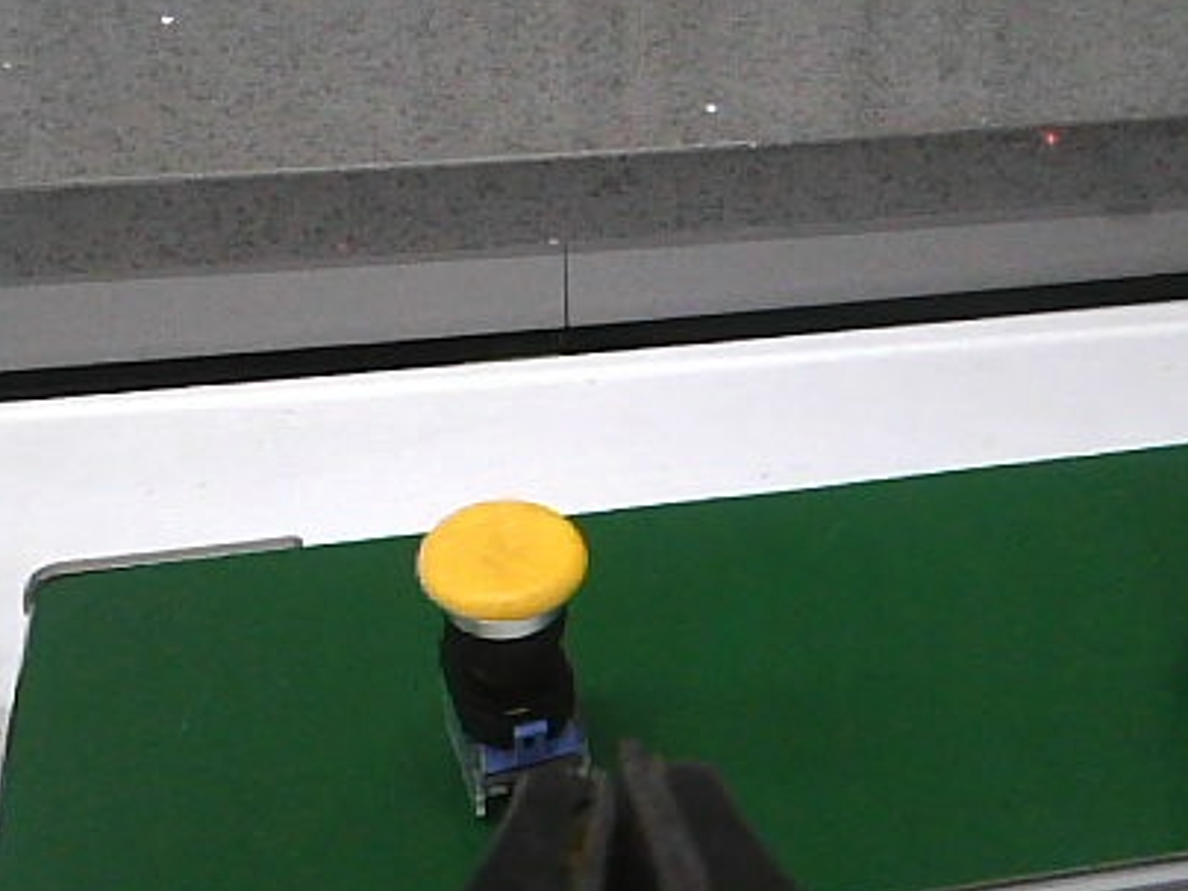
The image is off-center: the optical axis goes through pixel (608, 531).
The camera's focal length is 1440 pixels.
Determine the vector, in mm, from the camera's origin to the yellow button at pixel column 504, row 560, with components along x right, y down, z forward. [-23, 6, 314]
